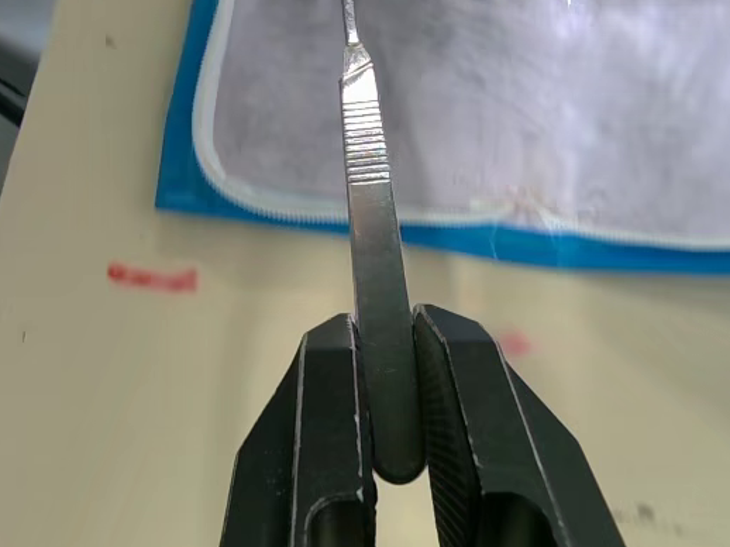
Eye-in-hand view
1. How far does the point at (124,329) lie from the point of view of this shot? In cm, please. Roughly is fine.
It's about 13 centimetres away.
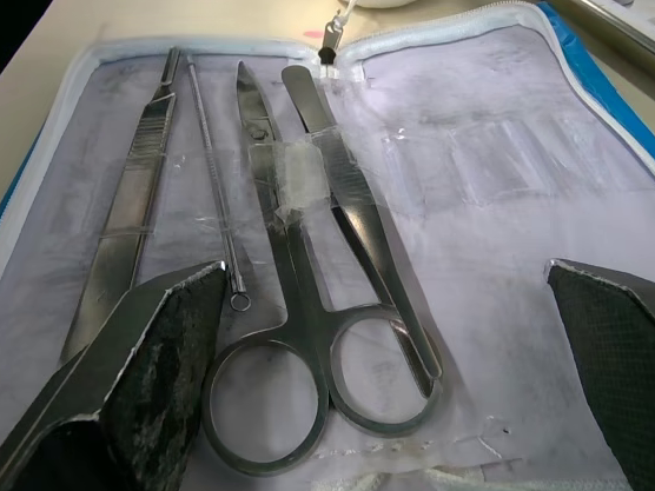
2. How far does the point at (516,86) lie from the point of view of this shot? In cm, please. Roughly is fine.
It's about 14 centimetres away.
